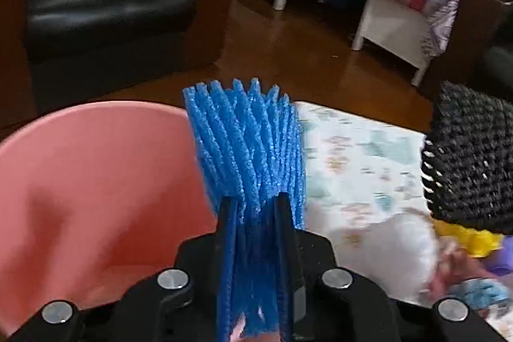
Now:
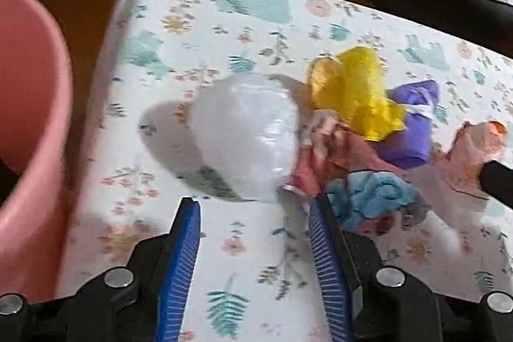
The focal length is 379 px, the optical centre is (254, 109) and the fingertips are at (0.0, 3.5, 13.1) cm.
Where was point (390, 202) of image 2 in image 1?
[493, 298]
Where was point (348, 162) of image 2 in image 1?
[463, 273]
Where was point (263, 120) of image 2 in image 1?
[419, 246]
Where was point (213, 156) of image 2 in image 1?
[384, 270]
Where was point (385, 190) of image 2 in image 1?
[488, 291]
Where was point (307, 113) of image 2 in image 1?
[438, 240]
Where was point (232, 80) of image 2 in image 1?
[396, 218]
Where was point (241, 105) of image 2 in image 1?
[405, 236]
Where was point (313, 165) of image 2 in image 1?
[441, 275]
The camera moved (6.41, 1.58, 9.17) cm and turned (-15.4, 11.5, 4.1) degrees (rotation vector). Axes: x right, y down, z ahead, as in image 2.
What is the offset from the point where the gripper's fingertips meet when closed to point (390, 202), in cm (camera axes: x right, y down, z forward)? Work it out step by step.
In image 1: (493, 298)
Lens distortion: too large to triangulate
Depth by eye ≈ 17.7 cm
Right of the camera ≈ 6.8 cm
Down from the camera ≈ 4.6 cm
From the fingertips = (right, down, depth) - fingertips = (6.8, 4.6, 17.7) - (0.0, 3.5, 13.1) = (6.8, 1.1, 4.6) cm
Between the fingers? no
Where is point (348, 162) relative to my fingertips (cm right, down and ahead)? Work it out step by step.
In image 1: (463, 273)
Lens distortion: too large to triangulate
Depth by eye ≈ 20.2 cm
Right of the camera ≈ 5.2 cm
Down from the camera ≈ 2.9 cm
From the fingertips = (right, down, depth) - fingertips = (5.2, 2.9, 20.2) - (0.0, 3.5, 13.1) = (5.2, -0.6, 7.1) cm
Between the fingers? no
